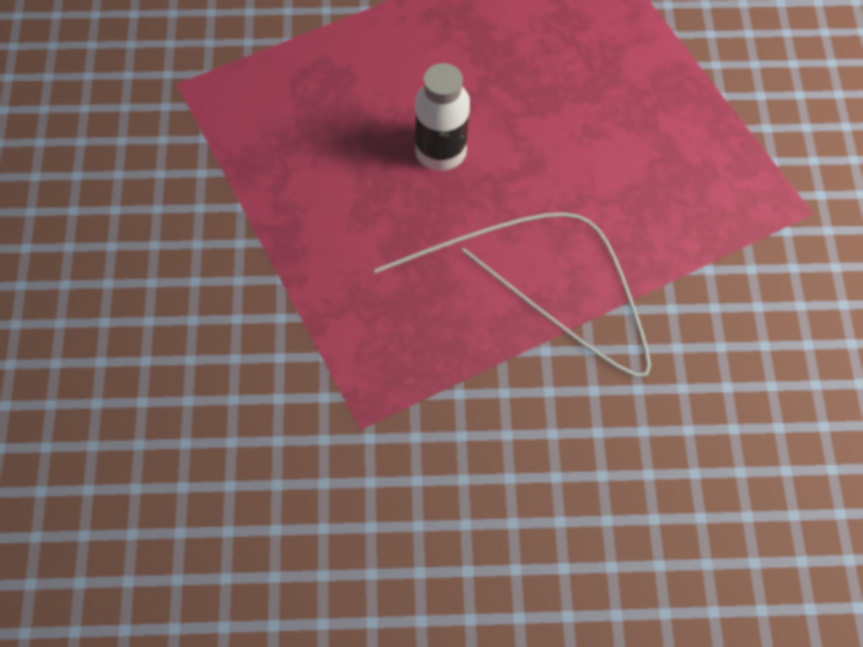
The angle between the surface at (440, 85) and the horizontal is 1°.
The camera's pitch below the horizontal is 63°.
